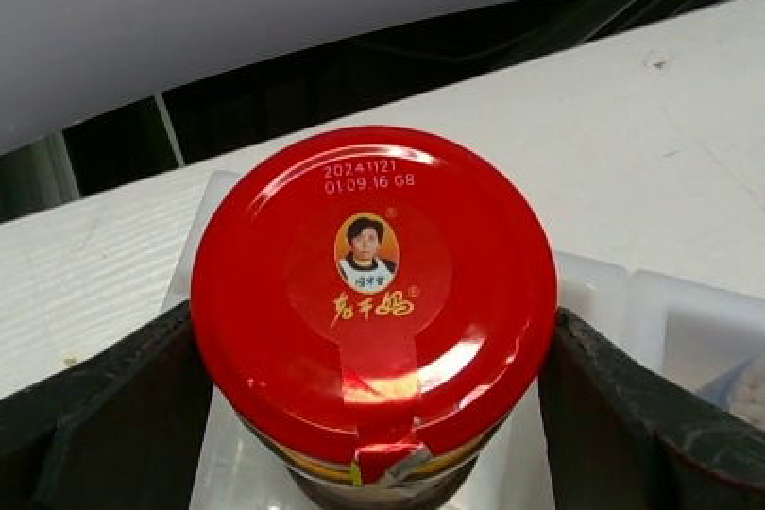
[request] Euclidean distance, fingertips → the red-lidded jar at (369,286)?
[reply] approx 2.2 cm
